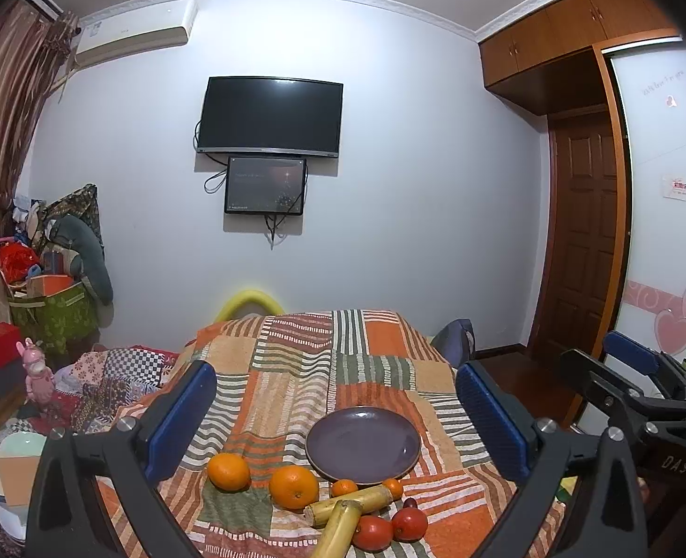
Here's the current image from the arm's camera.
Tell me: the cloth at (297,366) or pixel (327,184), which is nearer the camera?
The cloth at (297,366).
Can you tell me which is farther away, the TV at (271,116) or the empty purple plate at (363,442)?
The TV.
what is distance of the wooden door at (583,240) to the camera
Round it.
Roughly 1.5 m.
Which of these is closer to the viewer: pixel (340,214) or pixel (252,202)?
Pixel (252,202).
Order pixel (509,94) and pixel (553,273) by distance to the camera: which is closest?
Pixel (509,94).
